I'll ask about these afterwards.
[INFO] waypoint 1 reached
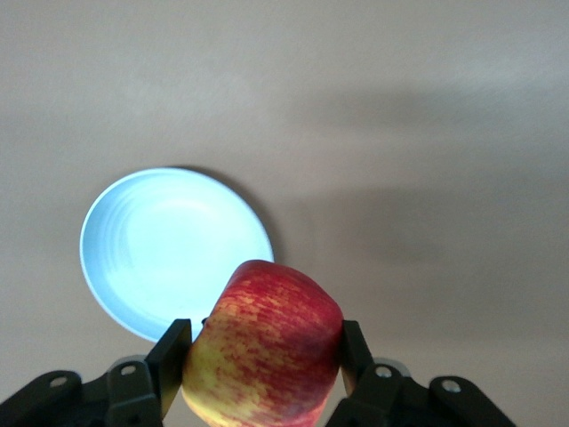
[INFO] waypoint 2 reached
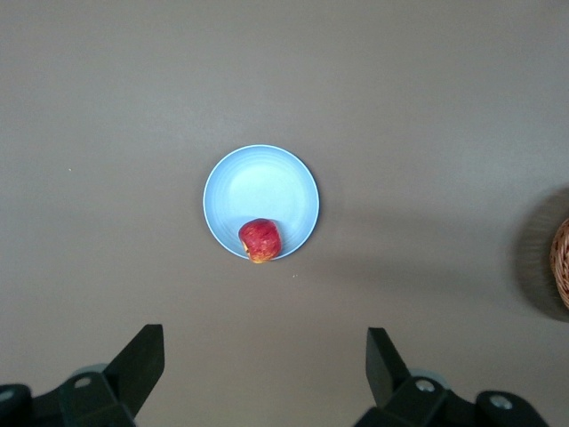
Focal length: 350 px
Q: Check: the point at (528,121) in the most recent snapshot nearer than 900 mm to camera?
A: Yes.
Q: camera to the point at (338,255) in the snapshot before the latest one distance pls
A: About 366 mm.
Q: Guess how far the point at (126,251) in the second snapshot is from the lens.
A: About 648 mm.
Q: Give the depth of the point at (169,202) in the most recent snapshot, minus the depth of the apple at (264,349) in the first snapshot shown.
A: 508 mm.
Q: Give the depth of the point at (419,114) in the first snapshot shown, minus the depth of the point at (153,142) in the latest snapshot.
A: -299 mm.
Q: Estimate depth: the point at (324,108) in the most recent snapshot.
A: About 587 mm.
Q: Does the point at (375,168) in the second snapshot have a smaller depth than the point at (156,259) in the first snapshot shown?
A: No.
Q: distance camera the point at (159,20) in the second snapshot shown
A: About 586 mm.
